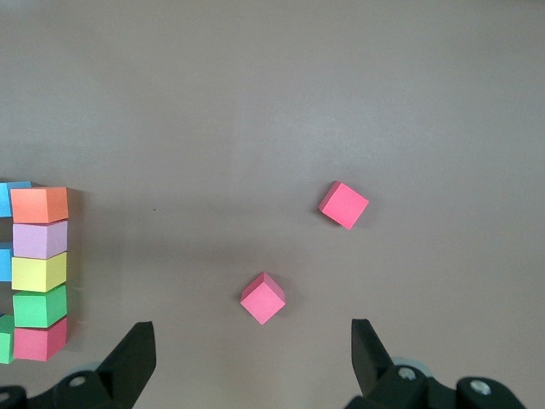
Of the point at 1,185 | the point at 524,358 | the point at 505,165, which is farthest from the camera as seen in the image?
the point at 524,358

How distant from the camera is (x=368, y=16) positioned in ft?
1.97

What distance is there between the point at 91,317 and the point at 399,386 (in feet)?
2.37

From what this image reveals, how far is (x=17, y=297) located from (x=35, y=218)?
6.02 inches

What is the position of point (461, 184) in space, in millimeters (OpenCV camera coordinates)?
(363, -39, 633)

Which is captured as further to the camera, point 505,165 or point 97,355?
point 97,355

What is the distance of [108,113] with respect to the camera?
626 mm

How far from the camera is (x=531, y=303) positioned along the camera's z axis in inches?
25.93

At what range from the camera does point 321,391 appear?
2.251 feet

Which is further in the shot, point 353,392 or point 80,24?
point 353,392

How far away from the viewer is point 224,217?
64.5cm

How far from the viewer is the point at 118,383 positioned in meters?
0.12

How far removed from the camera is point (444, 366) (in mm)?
676

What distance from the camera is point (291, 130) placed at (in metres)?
0.63

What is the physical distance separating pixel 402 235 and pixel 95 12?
0.71m

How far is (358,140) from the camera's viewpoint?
62.6 centimetres

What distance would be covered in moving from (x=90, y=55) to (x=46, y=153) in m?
0.20

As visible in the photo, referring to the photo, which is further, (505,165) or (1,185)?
(505,165)

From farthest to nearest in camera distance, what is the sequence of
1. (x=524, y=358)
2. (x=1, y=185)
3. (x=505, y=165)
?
(x=524, y=358) > (x=505, y=165) > (x=1, y=185)

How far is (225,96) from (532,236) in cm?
65.3

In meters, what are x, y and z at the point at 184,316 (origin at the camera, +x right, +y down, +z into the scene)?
(-0.176, 0.224, 0.670)

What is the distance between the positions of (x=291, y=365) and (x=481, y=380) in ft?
2.11

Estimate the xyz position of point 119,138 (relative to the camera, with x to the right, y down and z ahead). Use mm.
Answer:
(-289, -125, 631)
